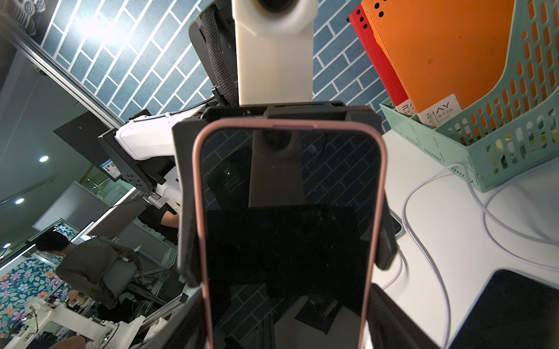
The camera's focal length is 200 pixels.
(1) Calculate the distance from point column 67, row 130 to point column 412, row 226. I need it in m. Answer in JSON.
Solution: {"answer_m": 1.019}
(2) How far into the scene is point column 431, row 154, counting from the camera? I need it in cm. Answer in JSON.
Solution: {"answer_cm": 41.2}
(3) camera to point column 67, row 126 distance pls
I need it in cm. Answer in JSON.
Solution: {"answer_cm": 65.2}
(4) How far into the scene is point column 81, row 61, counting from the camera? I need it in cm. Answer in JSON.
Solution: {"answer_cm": 59.0}
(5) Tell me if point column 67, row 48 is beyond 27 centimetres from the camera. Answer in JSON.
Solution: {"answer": true}
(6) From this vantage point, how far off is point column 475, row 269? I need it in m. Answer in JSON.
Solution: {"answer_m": 0.255}
